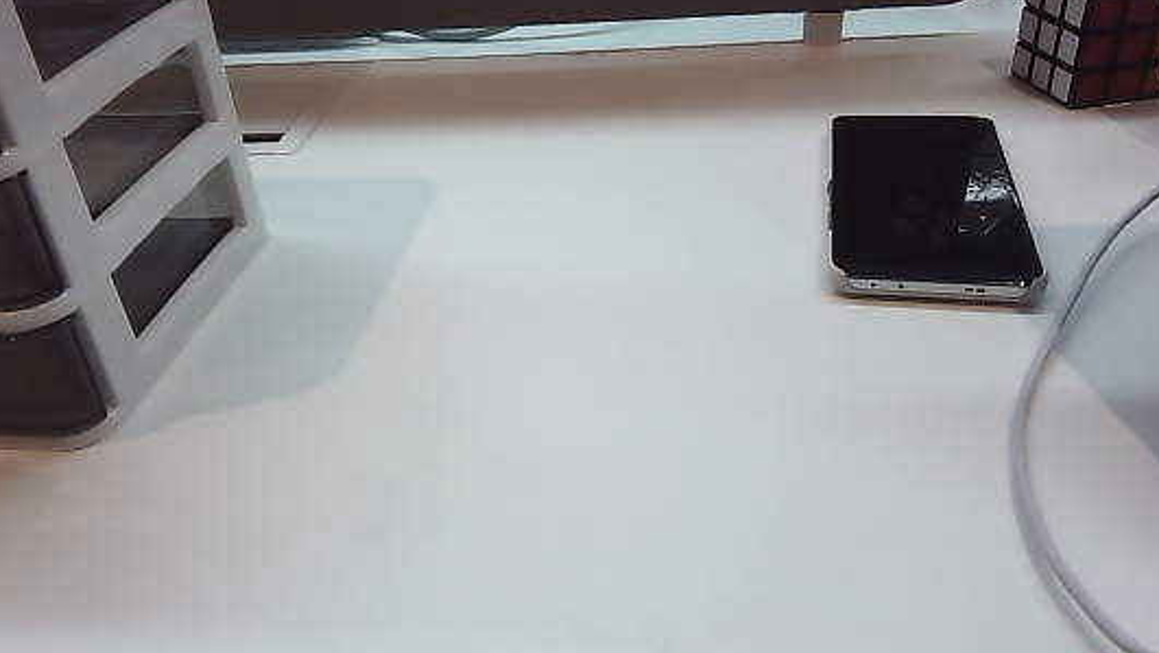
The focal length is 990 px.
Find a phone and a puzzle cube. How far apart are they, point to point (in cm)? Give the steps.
Phone: at (933, 206), depth ~ 43.3 cm
Puzzle cube: at (1098, 27), depth ~ 50.5 cm
Difference in the image plane ~ 15.3 cm
Depth difference = 50.5 - 43.3 = 7.2 cm
Total distance = sqrt(difference in the image plane**2 + depth difference**2) = sqrt(15.3**2 + 7.2**2) = 16.9 cm
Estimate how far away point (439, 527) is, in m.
0.31
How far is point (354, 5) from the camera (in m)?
0.65
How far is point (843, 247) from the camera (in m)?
0.41
